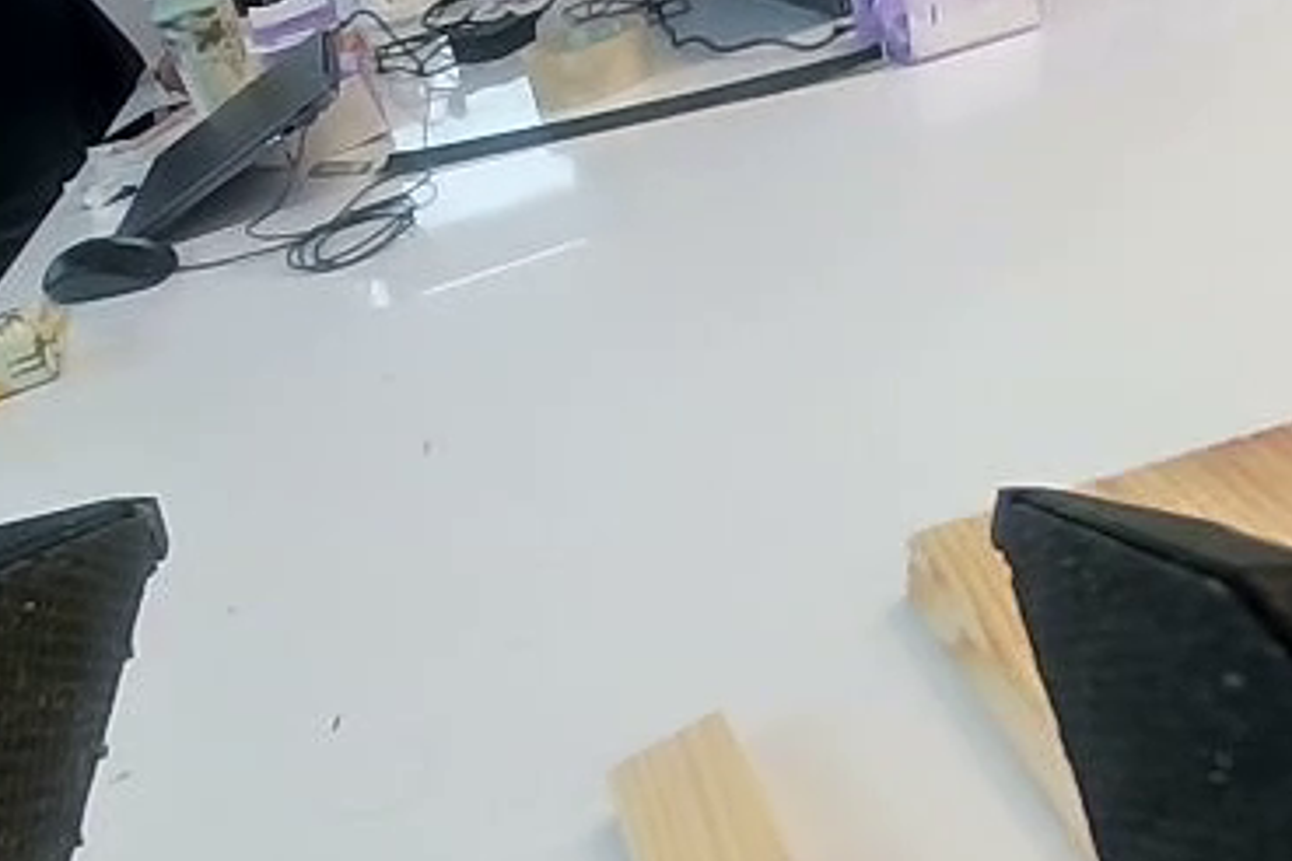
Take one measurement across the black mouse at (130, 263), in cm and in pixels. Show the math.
Physical span ≈ 9.9 cm
Endpoints: (45, 276), (177, 257)
Span in the image = √((177 − 45)² + (276 − 257)²) = 133 px
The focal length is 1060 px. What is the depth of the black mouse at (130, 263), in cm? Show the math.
Depth = focal length × physical span / span in the image = 1060 × 9.9 / 133 = 78.9 cm
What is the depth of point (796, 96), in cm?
75.3
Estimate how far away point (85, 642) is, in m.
0.08
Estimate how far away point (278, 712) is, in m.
0.36
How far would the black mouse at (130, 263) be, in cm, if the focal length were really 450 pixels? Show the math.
Depth = focal length × physical span / span in the image = 450 × 9.9 / 133 = 33.5 cm
